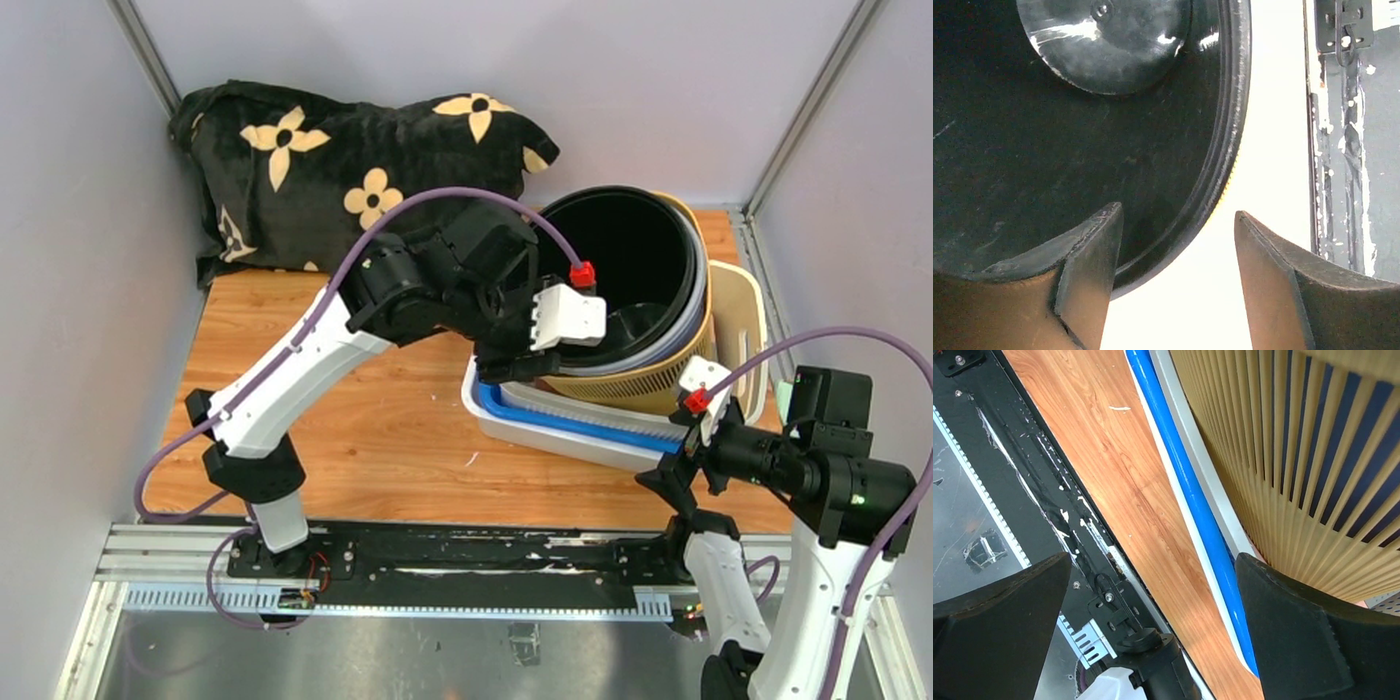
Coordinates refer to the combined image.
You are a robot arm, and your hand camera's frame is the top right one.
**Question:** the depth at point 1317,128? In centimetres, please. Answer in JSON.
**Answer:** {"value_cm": 43.8}

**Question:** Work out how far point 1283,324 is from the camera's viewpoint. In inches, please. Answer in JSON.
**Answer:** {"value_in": 2.9}

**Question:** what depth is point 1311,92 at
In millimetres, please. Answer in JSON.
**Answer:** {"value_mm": 435}

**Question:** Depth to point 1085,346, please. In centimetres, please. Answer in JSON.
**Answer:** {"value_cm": 9.4}

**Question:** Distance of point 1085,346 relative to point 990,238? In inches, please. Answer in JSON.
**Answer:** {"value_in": 4.6}

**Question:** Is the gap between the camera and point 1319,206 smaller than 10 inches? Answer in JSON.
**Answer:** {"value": false}

